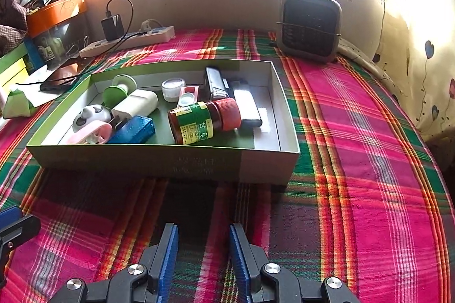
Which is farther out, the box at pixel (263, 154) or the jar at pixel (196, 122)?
jar
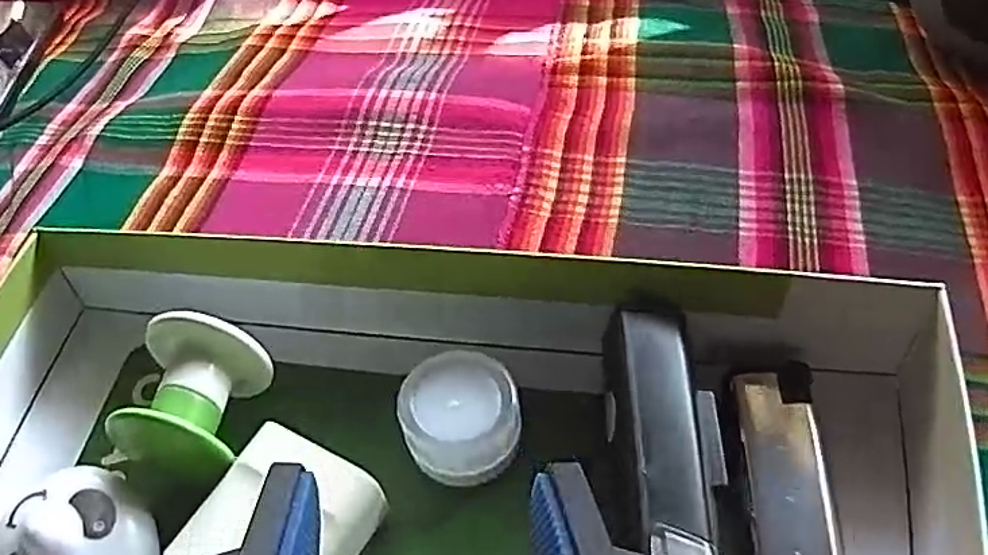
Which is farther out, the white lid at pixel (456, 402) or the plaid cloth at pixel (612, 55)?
plaid cloth
